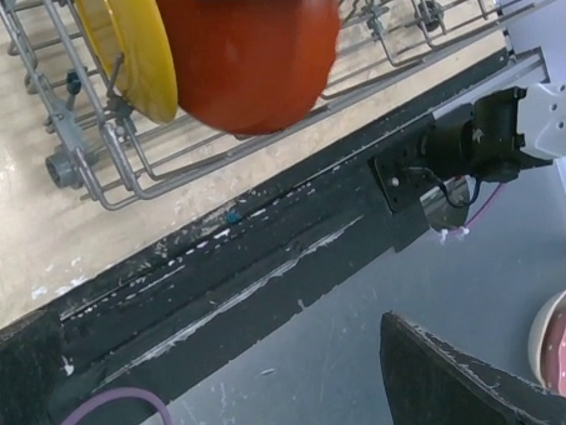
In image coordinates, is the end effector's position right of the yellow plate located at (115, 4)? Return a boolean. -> True
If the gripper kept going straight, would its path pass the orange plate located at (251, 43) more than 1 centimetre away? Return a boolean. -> True
